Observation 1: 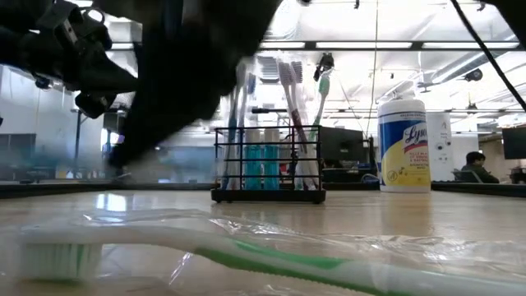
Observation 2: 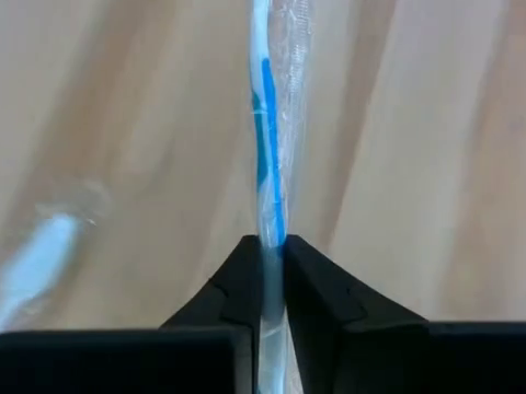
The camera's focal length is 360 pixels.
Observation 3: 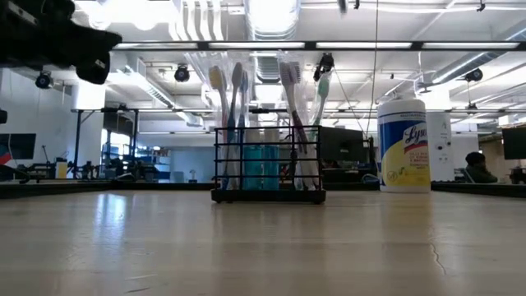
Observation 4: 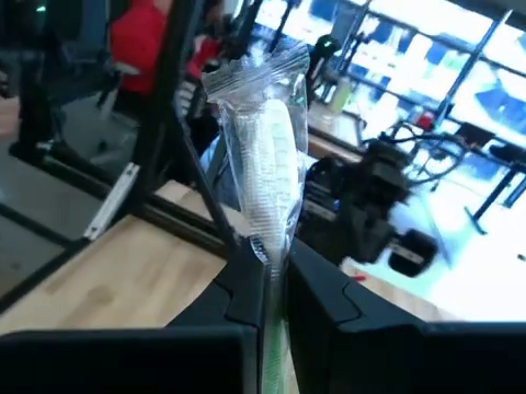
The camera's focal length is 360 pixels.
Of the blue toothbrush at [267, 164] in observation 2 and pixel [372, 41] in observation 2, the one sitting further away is pixel [372, 41] in observation 2.
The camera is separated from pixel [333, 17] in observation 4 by 358cm.
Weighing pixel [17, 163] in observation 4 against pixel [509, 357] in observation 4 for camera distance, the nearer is pixel [509, 357] in observation 4.
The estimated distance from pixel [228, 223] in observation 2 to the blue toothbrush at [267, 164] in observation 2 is 3cm.
